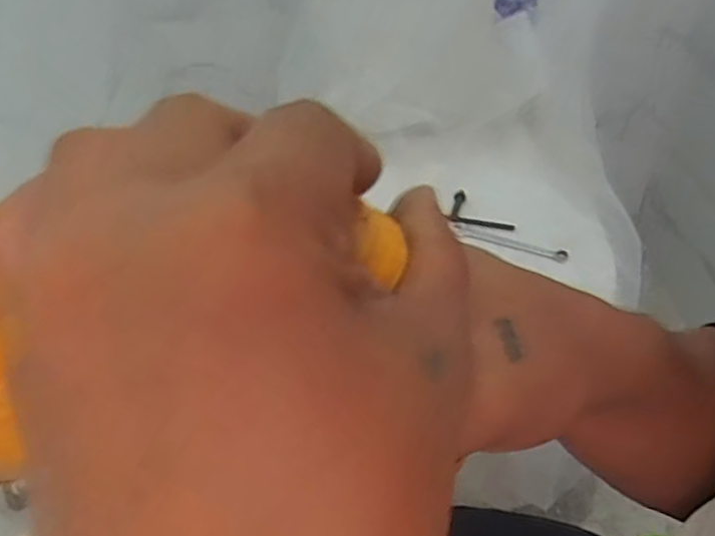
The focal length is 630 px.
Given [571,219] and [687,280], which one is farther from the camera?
[687,280]

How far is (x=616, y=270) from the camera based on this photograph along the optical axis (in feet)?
2.27

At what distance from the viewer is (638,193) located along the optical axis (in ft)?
4.05

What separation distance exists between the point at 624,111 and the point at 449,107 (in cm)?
37.2

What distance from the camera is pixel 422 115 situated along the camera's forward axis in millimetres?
804

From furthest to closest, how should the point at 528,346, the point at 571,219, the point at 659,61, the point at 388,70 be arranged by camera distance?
the point at 659,61, the point at 388,70, the point at 571,219, the point at 528,346

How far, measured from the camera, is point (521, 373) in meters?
0.18

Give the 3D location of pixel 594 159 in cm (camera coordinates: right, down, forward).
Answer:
(28.4, -13.0, 75.2)

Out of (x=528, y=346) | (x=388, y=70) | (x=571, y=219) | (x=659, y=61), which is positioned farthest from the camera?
(x=659, y=61)

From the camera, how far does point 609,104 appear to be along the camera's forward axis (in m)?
1.14

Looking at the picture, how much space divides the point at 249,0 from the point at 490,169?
45.8 centimetres

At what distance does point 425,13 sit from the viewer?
842mm

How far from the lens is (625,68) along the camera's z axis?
1044mm

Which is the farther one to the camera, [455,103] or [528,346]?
[455,103]

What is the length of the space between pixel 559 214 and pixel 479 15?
296 mm

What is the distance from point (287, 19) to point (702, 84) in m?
0.74

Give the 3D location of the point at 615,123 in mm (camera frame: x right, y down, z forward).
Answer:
(483, -270, 1177)

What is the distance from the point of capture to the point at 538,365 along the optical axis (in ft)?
0.60

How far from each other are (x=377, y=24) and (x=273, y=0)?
17.7 centimetres

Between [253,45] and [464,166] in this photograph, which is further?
[253,45]

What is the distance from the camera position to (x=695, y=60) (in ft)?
3.48

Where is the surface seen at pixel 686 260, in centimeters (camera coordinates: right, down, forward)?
(55.5, -1.2, 104.6)

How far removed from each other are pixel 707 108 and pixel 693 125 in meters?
0.04
